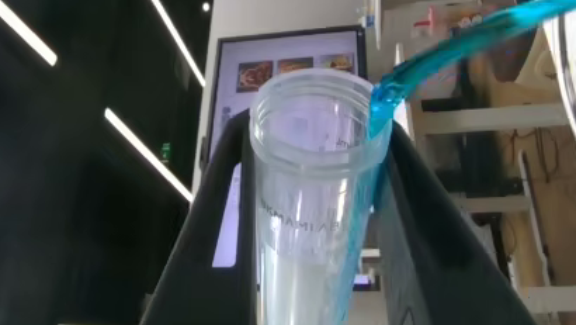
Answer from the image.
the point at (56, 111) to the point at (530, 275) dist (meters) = 3.97
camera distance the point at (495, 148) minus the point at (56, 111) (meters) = -1.20
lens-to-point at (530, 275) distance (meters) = 2.47
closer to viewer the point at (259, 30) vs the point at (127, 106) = point at (259, 30)
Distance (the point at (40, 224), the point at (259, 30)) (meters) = 2.56
